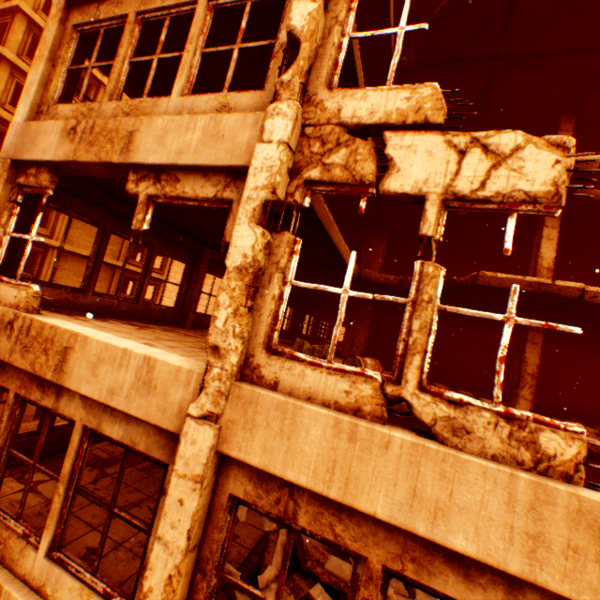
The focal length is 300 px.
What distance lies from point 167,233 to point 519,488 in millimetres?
8478

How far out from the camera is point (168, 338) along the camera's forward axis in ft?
18.6

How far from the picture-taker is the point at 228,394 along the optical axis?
2.98 meters

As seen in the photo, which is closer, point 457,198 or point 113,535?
point 457,198

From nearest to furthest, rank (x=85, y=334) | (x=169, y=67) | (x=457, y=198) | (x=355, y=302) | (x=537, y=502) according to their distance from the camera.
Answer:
(x=537, y=502)
(x=457, y=198)
(x=85, y=334)
(x=169, y=67)
(x=355, y=302)

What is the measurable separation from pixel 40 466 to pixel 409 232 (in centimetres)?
1281

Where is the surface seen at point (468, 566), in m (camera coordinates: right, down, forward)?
(1.28, 2.03, 2.28)

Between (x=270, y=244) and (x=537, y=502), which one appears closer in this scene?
(x=537, y=502)

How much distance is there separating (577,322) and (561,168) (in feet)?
28.0

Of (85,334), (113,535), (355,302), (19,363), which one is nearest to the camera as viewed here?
(85,334)

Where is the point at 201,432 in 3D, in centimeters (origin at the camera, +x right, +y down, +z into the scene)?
(-97, 130, 295)

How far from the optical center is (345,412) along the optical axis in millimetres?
2758

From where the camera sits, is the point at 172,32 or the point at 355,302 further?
the point at 355,302

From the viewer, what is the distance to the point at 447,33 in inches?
294

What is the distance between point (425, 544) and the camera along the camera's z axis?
239 centimetres

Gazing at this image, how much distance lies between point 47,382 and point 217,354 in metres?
2.73

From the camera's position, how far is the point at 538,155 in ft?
8.61

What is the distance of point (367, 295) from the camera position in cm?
295

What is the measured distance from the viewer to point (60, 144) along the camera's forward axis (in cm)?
459

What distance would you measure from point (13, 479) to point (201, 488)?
505cm

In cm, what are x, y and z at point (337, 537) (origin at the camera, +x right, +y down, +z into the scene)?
(33, 206, 260)

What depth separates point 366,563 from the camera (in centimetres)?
250

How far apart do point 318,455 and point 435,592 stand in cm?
134
